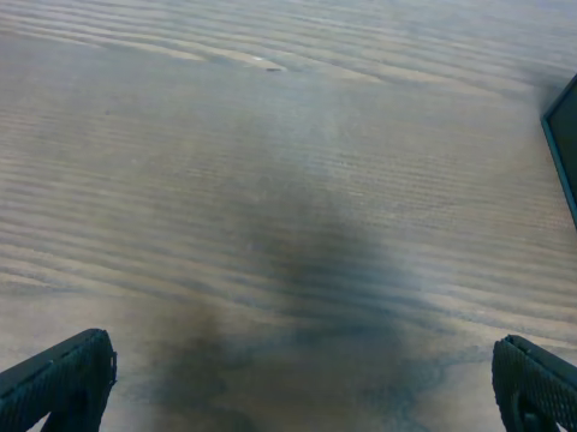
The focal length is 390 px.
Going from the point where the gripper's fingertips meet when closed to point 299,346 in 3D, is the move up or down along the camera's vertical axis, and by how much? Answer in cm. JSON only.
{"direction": "down", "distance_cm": 2.8}

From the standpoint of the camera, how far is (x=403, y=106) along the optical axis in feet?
0.889

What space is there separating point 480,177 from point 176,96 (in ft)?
0.679

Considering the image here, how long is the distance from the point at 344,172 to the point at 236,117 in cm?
8.2

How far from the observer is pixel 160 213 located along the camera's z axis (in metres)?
0.221

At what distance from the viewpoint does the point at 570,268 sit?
20.9cm

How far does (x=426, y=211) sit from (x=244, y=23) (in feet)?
0.690

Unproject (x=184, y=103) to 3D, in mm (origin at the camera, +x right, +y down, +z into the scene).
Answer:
(-69, -75, 265)

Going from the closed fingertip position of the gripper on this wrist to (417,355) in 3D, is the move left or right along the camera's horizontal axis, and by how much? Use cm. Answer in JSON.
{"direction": "right", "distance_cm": 5.8}

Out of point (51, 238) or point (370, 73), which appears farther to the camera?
point (370, 73)

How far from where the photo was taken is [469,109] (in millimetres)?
272

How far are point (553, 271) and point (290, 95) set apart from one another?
0.645 ft

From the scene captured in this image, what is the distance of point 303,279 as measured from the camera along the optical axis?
7.98 inches

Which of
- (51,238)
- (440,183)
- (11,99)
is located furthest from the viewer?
(11,99)

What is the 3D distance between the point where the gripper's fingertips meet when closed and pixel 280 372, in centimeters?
9.2

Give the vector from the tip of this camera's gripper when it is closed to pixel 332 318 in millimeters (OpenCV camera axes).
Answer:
(18, 17, 97)

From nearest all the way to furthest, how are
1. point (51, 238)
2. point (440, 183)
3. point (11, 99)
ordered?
point (51, 238), point (440, 183), point (11, 99)

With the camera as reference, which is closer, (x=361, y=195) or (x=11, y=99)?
(x=361, y=195)

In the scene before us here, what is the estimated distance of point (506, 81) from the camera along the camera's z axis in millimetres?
290

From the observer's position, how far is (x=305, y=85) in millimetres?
278

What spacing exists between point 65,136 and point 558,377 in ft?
0.890

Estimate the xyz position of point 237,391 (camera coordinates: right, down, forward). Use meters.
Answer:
(-0.023, 0.078, 0.174)

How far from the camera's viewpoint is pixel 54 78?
0.899 feet

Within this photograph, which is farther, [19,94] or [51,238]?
[19,94]

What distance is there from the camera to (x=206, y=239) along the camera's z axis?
21.3 centimetres

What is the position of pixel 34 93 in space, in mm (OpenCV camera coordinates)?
(-169, -82, 266)

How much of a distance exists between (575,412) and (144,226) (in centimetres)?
20.0
